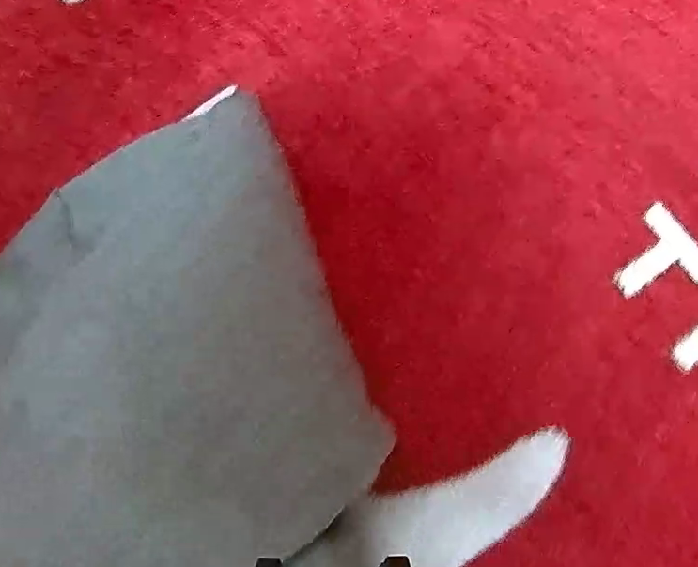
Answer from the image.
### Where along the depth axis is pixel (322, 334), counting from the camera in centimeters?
About 16.2 cm from the camera.

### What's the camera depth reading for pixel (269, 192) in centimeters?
I'd say 18.6 cm.

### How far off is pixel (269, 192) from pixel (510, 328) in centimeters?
~8.6 cm

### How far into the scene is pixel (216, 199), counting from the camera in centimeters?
That's 19.1 cm.

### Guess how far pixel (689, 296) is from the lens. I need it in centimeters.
It's 14.6 cm away.

